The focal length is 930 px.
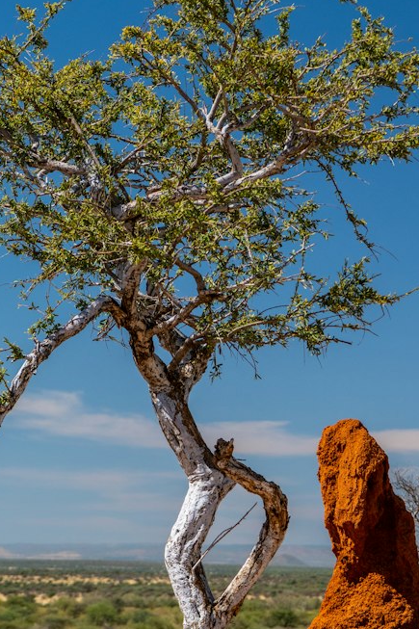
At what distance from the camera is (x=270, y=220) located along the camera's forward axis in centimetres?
880

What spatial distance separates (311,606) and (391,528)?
41557 millimetres

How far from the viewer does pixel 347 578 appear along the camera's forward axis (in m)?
8.71

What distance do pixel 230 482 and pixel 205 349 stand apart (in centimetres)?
121

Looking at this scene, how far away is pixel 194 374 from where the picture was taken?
854cm

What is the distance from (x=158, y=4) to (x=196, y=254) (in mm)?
2856

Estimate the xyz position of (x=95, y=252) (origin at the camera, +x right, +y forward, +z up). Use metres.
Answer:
(-0.92, 7.60, 0.50)

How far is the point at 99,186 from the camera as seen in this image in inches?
338

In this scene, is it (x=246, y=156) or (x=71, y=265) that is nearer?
(x=71, y=265)

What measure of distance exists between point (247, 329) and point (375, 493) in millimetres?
2018

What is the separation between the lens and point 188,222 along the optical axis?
755 centimetres

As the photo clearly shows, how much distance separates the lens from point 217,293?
8098 mm

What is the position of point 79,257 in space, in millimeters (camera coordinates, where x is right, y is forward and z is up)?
(-1045, 7571, 462)

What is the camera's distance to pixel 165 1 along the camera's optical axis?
9134 millimetres

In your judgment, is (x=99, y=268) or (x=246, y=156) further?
(x=246, y=156)

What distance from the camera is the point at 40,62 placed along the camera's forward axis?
895 cm

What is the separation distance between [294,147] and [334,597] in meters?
4.17

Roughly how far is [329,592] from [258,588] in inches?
2547

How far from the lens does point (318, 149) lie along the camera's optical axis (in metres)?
8.45

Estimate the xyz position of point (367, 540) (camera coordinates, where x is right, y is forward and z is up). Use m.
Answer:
(1.47, 8.60, -2.10)
